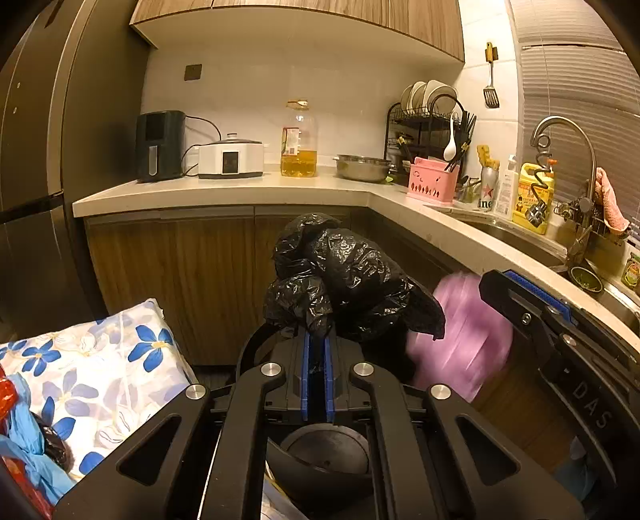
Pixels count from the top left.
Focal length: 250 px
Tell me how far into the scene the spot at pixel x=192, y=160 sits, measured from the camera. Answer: 95.4 cm
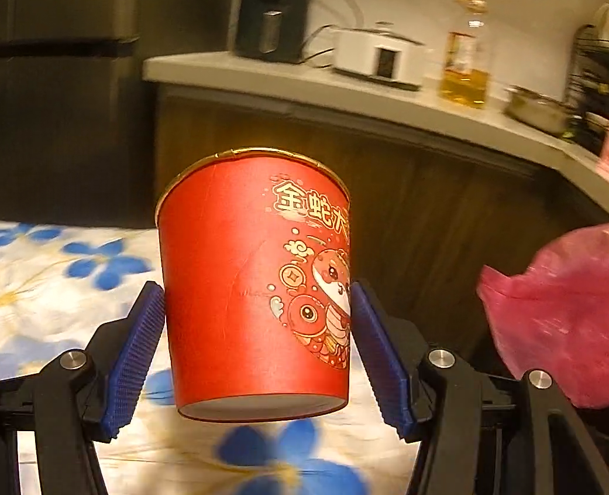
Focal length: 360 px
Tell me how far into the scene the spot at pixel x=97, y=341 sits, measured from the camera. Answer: 8.1 cm
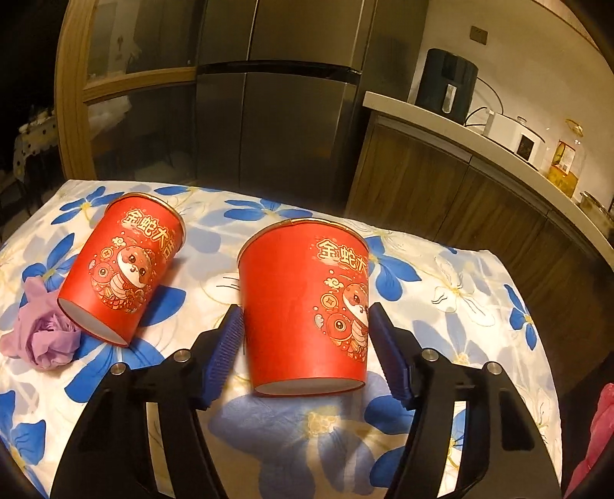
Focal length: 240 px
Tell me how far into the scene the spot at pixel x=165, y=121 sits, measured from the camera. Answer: 81.1 cm
